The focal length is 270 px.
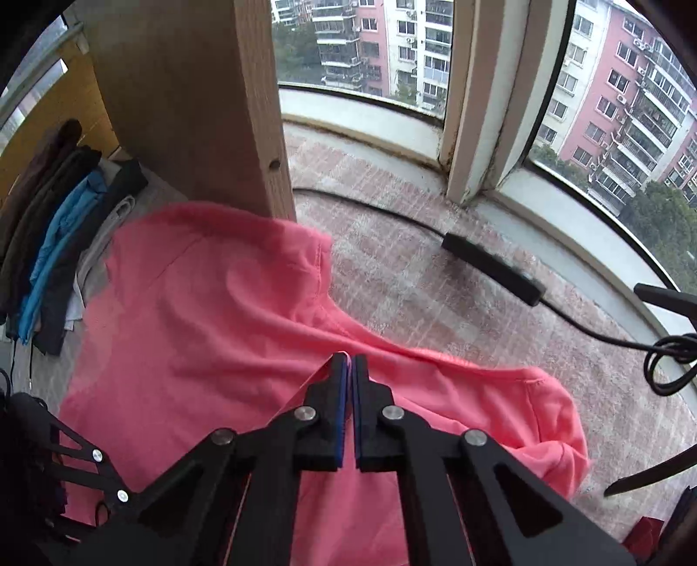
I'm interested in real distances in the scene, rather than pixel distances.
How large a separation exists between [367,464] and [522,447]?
4.08 inches

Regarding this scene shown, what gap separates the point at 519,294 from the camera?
11.8 cm

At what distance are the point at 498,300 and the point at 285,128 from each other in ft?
0.821

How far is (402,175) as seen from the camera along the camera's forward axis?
7.55 inches

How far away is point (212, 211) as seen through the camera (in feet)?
0.539

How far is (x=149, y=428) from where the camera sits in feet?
0.432

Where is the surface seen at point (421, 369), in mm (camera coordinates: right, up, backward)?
(37, -42, -132)

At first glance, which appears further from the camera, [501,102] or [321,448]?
[501,102]

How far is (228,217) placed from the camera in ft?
0.516

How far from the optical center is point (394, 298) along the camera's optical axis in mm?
157

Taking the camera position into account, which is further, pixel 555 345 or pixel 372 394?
pixel 555 345

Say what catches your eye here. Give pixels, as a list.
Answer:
- windows (362, 47)

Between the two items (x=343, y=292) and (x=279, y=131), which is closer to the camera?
(x=279, y=131)

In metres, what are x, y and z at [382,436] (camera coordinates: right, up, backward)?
(0.009, -0.042, -0.068)

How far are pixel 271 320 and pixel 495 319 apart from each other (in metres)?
0.131

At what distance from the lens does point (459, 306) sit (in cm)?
14.9

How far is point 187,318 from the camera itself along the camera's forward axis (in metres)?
0.158

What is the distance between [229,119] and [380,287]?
0.124 m
